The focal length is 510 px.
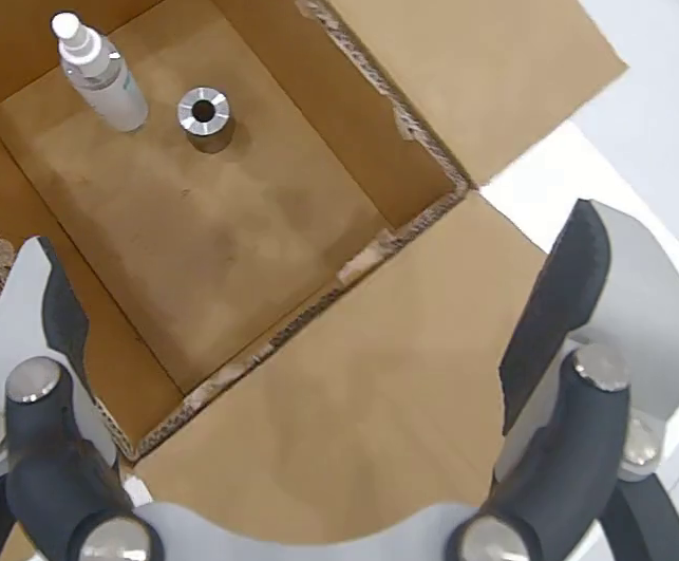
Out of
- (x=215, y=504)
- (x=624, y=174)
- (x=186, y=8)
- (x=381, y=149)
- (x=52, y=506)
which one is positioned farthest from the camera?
(x=624, y=174)

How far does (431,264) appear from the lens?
0.28m

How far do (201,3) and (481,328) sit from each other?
367 mm

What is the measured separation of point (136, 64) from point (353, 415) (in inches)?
13.45

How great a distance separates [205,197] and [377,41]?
20.6 centimetres

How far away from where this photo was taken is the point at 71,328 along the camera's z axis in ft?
0.33

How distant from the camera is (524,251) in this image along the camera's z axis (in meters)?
0.28

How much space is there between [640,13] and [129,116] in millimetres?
1373

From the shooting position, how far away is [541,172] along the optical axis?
1.500 ft

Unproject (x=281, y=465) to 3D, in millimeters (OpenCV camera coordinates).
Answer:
(-30, 90, 266)

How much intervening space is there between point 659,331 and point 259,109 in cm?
39.6

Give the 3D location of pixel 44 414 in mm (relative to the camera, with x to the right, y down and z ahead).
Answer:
(-45, 21, 80)

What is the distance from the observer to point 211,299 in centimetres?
41.9

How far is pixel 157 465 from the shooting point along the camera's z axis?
262 millimetres

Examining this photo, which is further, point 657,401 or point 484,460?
point 484,460

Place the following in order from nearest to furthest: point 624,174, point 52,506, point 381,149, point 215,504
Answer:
point 52,506
point 215,504
point 381,149
point 624,174

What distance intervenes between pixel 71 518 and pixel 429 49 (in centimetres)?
28.2

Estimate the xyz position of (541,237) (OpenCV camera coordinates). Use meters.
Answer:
(0.174, -0.032, 0.454)

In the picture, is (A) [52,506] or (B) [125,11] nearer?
(A) [52,506]

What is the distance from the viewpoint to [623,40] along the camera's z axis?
120.9 cm

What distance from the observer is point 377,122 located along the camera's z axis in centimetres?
31.7

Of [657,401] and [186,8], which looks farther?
[186,8]

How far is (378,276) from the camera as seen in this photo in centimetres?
27.9
